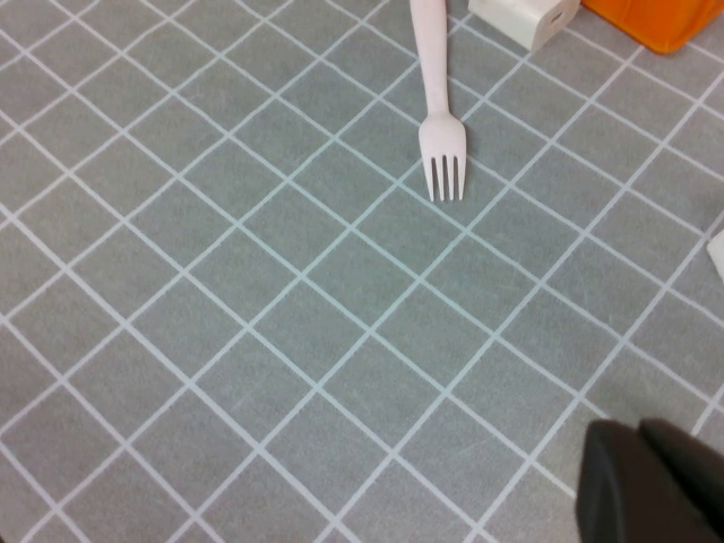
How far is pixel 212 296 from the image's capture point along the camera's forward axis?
0.361m

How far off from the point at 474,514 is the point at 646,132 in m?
0.243

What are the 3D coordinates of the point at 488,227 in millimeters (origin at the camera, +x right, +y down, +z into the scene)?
(70, -32, 378)

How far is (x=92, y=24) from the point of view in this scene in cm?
44.6

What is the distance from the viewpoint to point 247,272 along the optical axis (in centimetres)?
36.8

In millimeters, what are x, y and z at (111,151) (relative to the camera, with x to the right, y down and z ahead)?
(-145, -79, 403)

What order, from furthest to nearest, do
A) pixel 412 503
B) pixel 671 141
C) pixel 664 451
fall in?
pixel 671 141 → pixel 412 503 → pixel 664 451

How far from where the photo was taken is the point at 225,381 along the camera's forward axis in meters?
0.341

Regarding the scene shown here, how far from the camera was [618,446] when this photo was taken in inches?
4.08

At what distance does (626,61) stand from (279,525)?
339 millimetres

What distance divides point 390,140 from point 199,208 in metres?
0.117

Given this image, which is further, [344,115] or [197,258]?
[344,115]

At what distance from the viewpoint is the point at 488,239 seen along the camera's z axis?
0.375 m

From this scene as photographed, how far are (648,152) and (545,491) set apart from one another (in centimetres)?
20.7

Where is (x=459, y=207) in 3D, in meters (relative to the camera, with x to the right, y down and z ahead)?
(0.056, -0.044, 0.384)

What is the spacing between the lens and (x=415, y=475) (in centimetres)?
32.1

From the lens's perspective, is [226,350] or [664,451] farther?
[226,350]

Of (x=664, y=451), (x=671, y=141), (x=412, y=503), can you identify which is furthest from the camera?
(x=671, y=141)

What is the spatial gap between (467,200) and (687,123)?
142 millimetres

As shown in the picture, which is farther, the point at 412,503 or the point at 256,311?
the point at 256,311

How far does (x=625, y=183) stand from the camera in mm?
390

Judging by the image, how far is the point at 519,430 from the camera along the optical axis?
33.0cm

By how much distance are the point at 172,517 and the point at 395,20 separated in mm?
324
